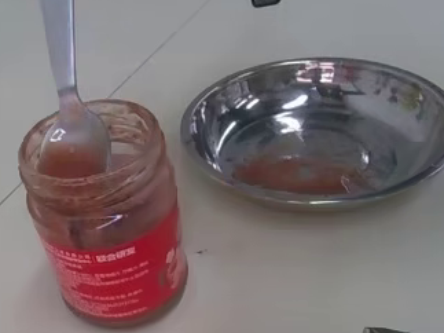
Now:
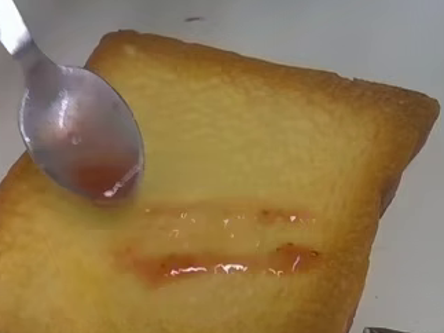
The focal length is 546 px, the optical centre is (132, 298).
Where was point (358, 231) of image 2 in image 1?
out of view
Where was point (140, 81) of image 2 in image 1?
out of view
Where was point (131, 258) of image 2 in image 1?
out of view
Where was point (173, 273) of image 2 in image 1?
out of view
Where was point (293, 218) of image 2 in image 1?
out of view
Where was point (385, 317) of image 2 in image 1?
out of view
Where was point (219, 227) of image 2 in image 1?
out of view
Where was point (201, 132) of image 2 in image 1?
out of view
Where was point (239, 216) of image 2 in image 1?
out of view
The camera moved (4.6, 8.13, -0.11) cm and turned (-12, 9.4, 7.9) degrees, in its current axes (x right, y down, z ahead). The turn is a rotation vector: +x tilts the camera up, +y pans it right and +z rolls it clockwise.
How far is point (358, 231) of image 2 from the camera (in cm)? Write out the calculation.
In image 1: out of view, so can't triangulate
Depth ≈ 13.8 cm
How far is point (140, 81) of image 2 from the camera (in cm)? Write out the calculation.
In image 1: out of view, so can't triangulate
Depth ≈ 17.9 cm
